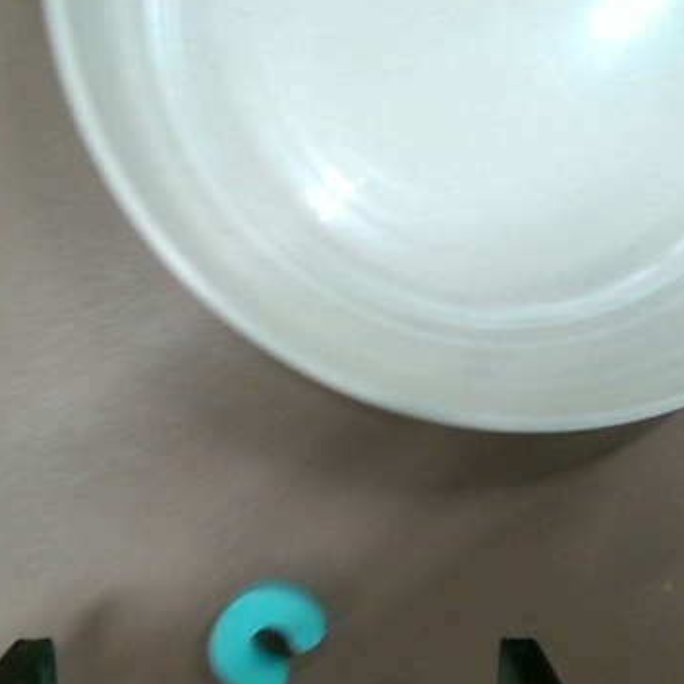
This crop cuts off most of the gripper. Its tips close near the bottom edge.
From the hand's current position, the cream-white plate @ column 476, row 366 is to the right.
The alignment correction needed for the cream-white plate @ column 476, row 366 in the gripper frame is 4.4 centimeters to the right and 6.3 centimeters up.
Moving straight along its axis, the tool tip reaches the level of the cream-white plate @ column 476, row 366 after 1.3 centimeters.
